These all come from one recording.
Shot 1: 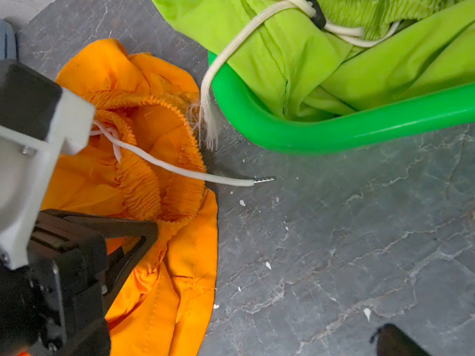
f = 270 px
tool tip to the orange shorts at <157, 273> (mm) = 169
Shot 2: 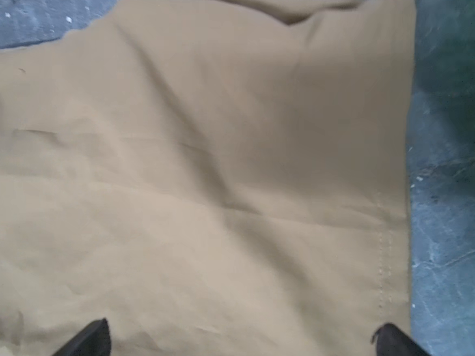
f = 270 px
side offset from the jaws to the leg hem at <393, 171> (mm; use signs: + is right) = 119
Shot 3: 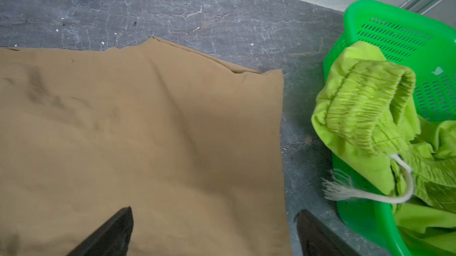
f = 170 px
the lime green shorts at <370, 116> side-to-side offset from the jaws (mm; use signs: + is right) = 158
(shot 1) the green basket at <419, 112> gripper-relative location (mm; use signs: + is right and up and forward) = (81, 57, 60)
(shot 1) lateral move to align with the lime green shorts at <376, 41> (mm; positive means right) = 99
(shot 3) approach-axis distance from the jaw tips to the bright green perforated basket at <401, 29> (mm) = 277
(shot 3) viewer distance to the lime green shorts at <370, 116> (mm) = 169
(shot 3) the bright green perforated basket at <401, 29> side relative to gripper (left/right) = right
